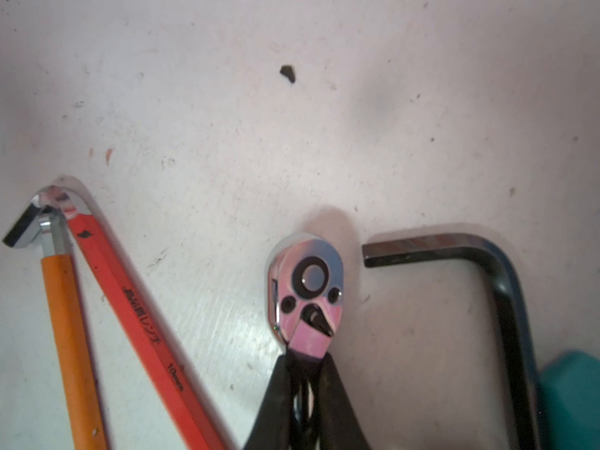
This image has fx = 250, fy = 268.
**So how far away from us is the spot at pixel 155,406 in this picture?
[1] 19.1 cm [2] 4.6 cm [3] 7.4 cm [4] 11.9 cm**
[4]

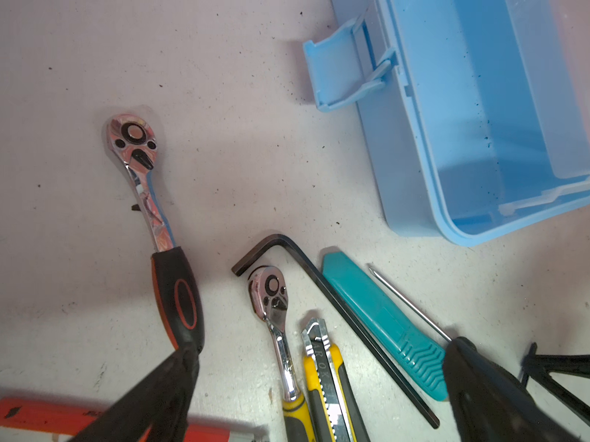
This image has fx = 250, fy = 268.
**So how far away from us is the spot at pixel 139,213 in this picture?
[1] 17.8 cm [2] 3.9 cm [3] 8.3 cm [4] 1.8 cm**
[1]

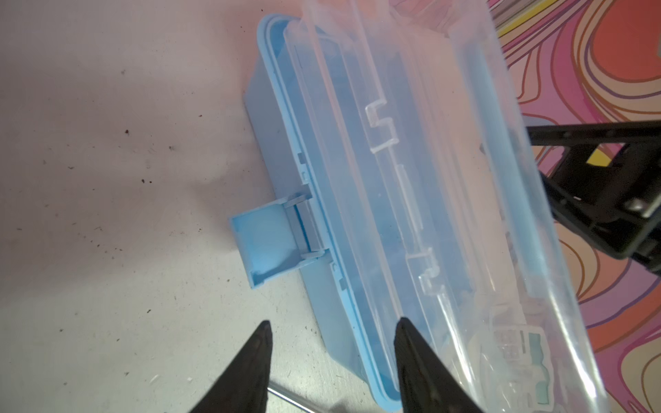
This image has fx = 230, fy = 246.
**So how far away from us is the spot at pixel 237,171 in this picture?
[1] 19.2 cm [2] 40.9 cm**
[1]

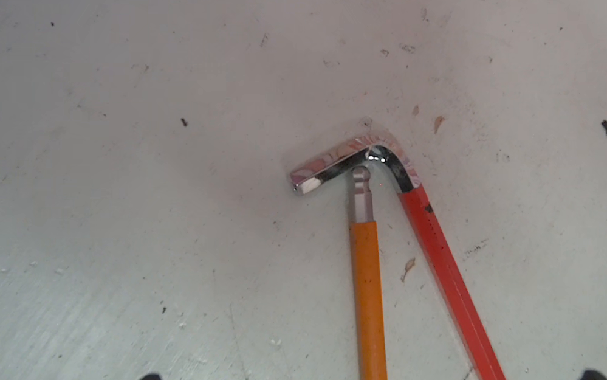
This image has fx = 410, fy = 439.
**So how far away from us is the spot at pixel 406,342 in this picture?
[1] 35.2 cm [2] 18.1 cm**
[2]

